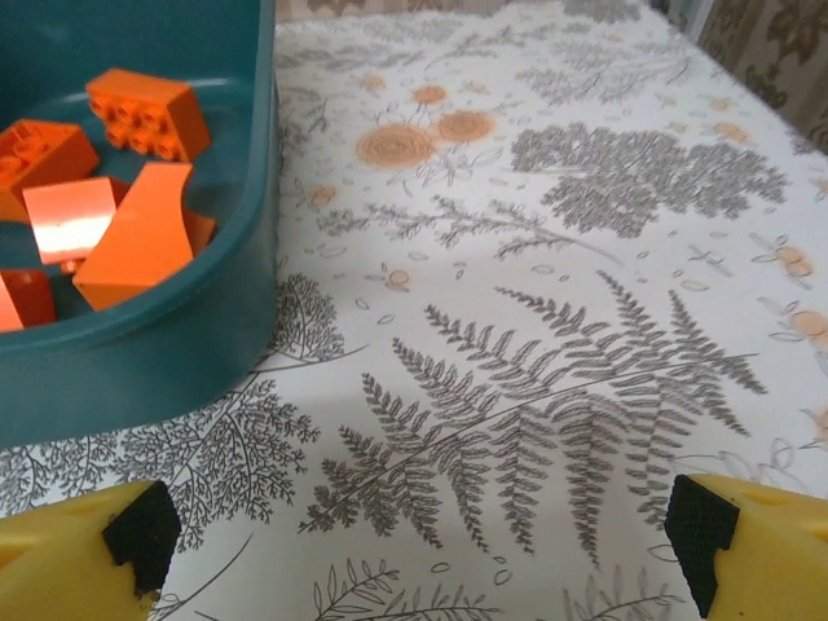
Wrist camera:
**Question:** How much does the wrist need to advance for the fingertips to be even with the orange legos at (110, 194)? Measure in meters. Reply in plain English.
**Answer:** Along where the gripper points, the separation between its tips and the orange legos at (110, 194) is 0.125 m.

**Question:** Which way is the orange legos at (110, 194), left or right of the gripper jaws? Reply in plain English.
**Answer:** The orange legos at (110, 194) lies to the gripper's left.

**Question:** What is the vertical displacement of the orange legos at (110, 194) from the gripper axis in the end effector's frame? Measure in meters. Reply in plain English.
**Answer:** The vertical component of the orange legos at (110, 194)'s offset from the gripper axis, in the wrist image, is 0.030 m up.

